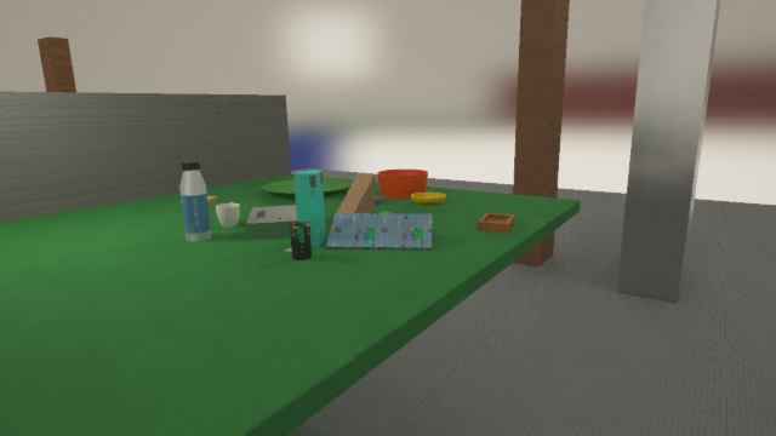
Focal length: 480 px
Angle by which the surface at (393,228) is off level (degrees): 24 degrees
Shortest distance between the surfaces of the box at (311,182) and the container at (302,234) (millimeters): 44 mm
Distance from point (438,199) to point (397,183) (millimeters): 138 mm
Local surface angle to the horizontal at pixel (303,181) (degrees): 90 degrees
